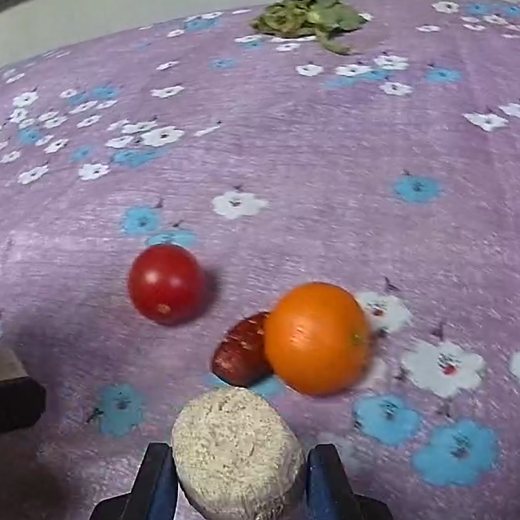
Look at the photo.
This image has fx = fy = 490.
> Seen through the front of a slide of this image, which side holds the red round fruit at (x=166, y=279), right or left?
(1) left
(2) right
1
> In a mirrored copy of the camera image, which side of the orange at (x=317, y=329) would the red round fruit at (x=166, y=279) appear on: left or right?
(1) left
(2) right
2
